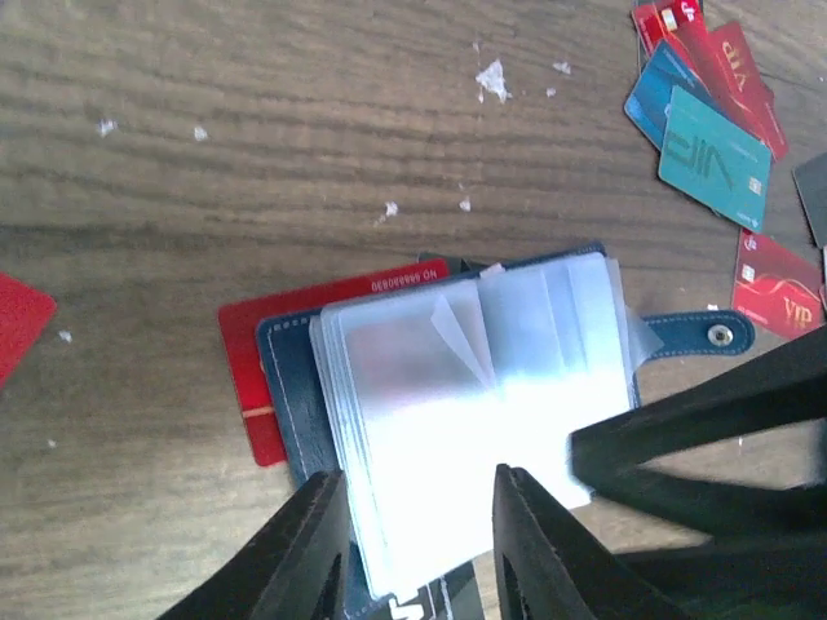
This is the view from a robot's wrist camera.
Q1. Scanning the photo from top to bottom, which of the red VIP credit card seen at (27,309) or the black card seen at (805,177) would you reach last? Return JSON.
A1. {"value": "the red VIP credit card"}

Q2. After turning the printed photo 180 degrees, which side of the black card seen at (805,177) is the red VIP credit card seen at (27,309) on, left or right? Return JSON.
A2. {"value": "right"}

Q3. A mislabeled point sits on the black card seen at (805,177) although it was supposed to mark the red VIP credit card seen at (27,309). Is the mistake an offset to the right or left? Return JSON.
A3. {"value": "right"}

